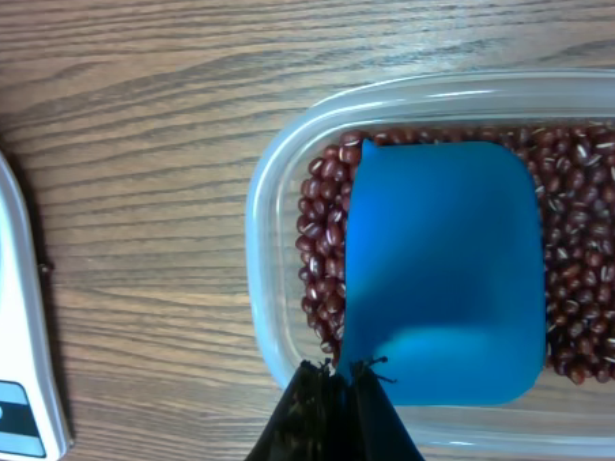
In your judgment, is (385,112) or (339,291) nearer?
(385,112)

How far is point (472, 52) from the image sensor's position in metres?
0.179

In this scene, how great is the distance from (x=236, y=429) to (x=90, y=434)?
9.8 cm

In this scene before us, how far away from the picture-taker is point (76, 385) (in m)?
0.276

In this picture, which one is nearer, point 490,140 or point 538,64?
point 490,140

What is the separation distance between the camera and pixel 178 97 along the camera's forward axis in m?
0.218

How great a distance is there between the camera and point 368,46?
19.0cm

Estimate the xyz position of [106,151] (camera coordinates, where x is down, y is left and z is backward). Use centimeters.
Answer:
(-4.0, 10.2, -23.4)

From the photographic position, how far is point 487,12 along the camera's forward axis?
0.174 m

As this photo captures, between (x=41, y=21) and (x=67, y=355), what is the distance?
0.183 m

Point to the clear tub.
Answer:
(486, 86)

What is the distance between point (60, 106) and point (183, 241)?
9.3cm

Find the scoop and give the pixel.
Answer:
[445,272]

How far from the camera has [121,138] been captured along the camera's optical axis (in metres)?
0.231

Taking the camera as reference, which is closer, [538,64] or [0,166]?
[538,64]

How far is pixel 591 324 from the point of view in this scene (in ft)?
0.489

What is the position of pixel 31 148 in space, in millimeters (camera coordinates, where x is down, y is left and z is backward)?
(-43, 145, -246)

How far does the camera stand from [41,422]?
0.264 m

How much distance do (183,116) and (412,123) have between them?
0.120m
